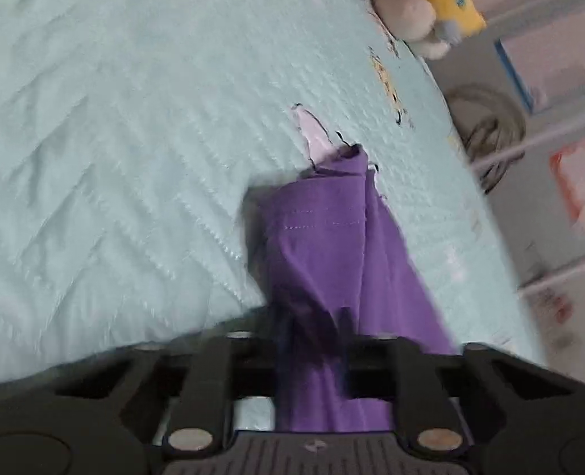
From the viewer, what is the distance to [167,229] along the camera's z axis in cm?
13.6

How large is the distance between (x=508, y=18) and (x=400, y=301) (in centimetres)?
219.7

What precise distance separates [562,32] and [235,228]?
7.519ft

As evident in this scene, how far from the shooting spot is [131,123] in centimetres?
13.6

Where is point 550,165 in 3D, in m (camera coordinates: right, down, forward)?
(1.265, -0.346, 1.787)

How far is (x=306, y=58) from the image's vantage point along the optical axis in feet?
1.00

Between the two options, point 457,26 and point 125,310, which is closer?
point 125,310

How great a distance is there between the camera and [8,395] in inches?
2.90

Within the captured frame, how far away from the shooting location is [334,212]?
7.64 inches

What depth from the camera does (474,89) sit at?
193.5cm

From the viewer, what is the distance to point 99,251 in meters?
0.11

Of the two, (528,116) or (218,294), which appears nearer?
(218,294)

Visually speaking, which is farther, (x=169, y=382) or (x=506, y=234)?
(x=506, y=234)

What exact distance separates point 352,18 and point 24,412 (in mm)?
604

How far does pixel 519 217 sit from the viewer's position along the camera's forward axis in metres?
1.89

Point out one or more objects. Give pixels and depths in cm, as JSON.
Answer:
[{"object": "bedspread", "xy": [60, 100], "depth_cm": 11.2}, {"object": "purple garment", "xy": [316, 232], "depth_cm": 18.4}]

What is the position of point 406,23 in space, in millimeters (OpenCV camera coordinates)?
(245, -470, 820)

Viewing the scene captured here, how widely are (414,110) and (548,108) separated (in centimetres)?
159.1
